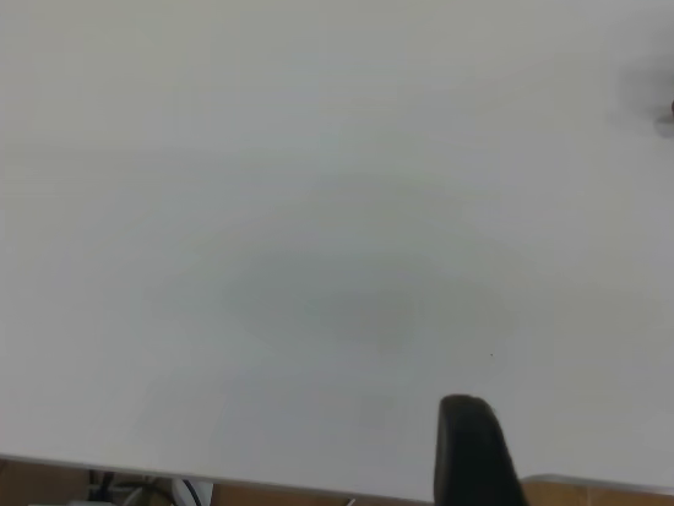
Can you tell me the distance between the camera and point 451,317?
1.672ft

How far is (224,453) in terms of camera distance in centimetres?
45.9

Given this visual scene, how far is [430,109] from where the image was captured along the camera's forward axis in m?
0.591

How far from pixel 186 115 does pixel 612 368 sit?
35.6 cm

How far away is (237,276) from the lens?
516 mm

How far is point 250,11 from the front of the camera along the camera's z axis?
0.629 m

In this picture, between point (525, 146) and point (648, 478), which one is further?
point (525, 146)

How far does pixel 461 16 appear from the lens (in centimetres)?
63.7

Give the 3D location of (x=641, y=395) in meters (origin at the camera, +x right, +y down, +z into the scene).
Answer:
(0.197, 0.093, 0.491)

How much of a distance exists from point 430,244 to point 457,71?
16.1 cm

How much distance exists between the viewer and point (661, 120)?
0.596 metres

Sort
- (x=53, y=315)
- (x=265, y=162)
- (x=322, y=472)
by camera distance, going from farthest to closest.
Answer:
(x=265, y=162), (x=53, y=315), (x=322, y=472)

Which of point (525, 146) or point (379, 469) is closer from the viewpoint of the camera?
point (379, 469)

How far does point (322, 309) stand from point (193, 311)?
0.087 meters

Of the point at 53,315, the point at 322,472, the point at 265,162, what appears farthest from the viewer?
the point at 265,162

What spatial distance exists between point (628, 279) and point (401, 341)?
0.167 m

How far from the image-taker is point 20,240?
20.49 inches

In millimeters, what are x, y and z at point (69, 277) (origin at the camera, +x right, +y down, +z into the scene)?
(-182, 17, 509)

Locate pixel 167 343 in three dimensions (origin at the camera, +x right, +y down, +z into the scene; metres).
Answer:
(-0.112, 0.060, 0.491)

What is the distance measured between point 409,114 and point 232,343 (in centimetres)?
23.0

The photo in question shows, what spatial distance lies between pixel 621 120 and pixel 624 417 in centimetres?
23.9

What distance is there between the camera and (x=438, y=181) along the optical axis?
0.560 metres

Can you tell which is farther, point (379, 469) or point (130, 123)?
point (130, 123)
